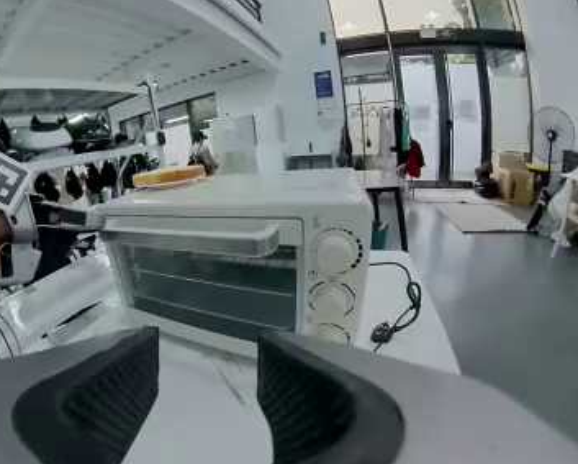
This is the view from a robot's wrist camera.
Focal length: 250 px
3D dist pixel (38, 291) to pixel (357, 143) = 4.57 m.
door handle position in the image = (198, 238)
